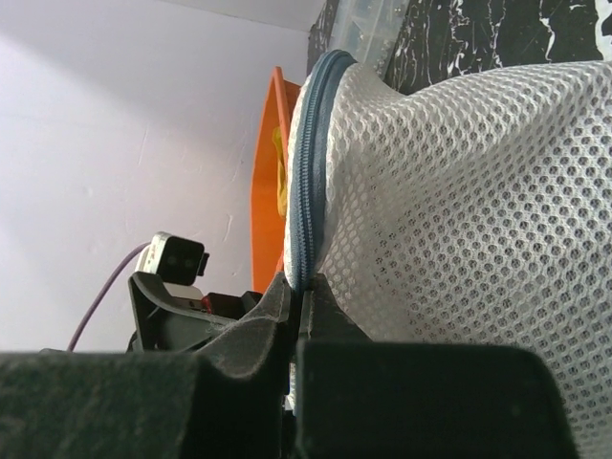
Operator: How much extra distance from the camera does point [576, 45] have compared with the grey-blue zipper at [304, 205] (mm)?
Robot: roughly 109 mm
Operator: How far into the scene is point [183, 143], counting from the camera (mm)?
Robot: roughly 866 mm
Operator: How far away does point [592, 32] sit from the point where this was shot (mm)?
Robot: roughly 220 mm
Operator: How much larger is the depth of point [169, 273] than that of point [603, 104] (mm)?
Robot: roughly 243 mm
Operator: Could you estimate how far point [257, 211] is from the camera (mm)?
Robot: roughly 789 mm
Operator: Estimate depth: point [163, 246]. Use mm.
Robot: roughly 367 mm
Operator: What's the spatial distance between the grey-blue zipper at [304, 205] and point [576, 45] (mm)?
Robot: roughly 214 mm
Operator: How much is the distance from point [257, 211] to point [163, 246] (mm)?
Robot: roughly 426 mm
